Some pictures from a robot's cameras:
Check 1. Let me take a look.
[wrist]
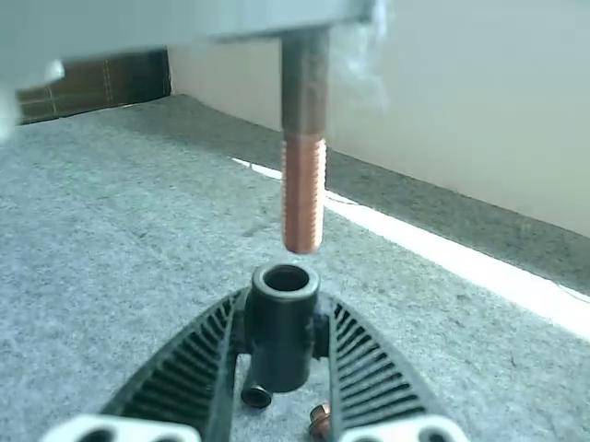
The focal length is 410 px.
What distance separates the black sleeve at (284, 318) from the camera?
10.9 cm
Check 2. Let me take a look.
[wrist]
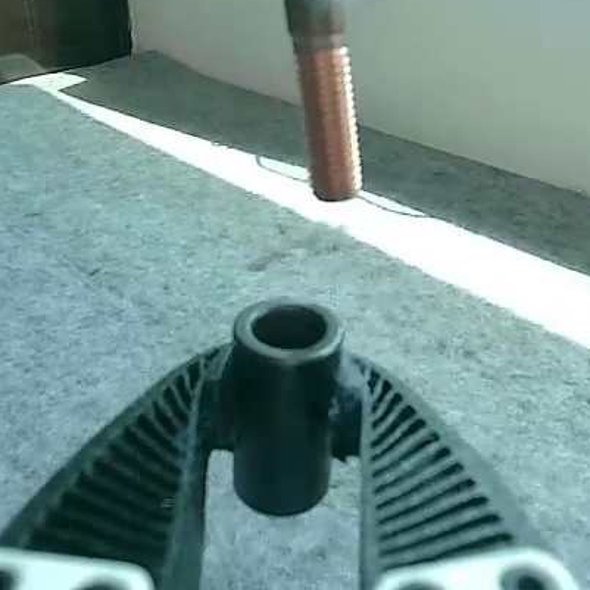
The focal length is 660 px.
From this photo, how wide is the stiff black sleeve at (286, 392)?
1.9 cm
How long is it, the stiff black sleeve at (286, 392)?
3.9 cm
